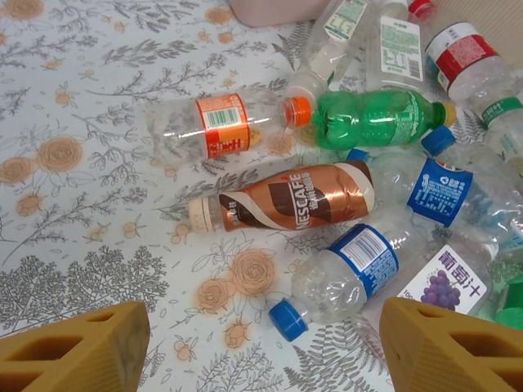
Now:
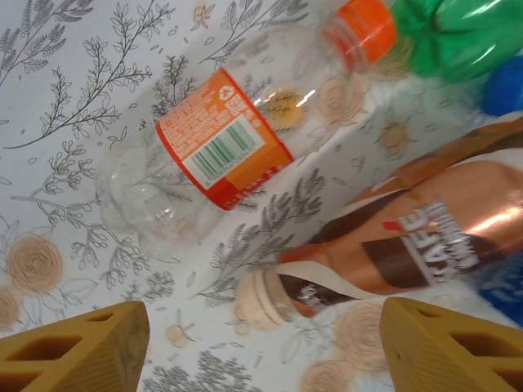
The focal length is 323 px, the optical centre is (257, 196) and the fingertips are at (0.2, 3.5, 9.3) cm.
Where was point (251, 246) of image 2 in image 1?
[203, 194]
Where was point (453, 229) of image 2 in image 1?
[309, 184]
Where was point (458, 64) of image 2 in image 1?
[333, 138]
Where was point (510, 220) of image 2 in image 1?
[337, 197]
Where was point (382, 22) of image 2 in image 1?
[306, 109]
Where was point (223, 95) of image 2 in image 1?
[232, 98]
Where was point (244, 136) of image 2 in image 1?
[234, 116]
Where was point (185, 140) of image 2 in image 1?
[208, 106]
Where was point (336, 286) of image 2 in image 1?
[248, 206]
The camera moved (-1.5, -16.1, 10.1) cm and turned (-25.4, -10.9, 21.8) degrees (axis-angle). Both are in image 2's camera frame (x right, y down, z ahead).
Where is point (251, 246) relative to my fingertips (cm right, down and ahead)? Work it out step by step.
In image 1: (203, 194)
Lens distortion: small
Corrected for the turn = (203, 194) rotated by (25.4, 10.9, -21.8) degrees = (237, 56)
Parallax in y = 56 - 246 = -190 px
Pixels from centre = 56 - 196 = -140 px
Depth = (focal length × move down - pixels from centre × move ahead) / parallax = (323 × (-16.1) - (-140) × 10.1) / (-190) = (-5200.3 - (-1414)) / (-190) = -3786.3 / (-190) = 19.9 cm
Right of the camera = (x - centre x) × depth / focal length = (251 - 257) × 19.9 / 323 = -0.4 cm
Down from the camera = (y - centre y) × depth / focal length = (246 - 196) × 19.9 / 323 = 3.1 cm
From the fingertips = (right, down, depth) - fingertips = (-0.4, 3.1, 19.9) - (0.2, 3.5, 9.3) = (-0.6, -0.4, 10.6) cm
Between the fingers? no
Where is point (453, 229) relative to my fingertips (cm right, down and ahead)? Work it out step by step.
In image 1: (309, 184)
Lens distortion: small
Corrected for the turn = (309, 184) rotated by (25.4, 10.9, -21.8) degrees = (346, -11)
Parallax in y = -11 - 229 = -240 px
Pixels from centre = -11 - 196 = -207 px
Depth = (focal length × move down - pixels from centre × move ahead) / parallax = (323 × (-16.1) - (-207) × 10.1) / (-240) = (-5200.3 - (-2090.7)) / (-240) = -3109.6 / (-240) = 13.0 cm
Right of the camera = (x - centre x) × depth / focal length = (453 - 257) × 13.0 / 323 = 7.9 cm
Down from the camera = (y - centre y) × depth / focal length = (229 - 196) × 13.0 / 323 = 1.3 cm
From the fingertips = (right, down, depth) - fingertips = (7.9, 1.3, 13.0) - (0.2, 3.5, 9.3) = (7.7, -2.2, 3.7) cm
Between the fingers? no
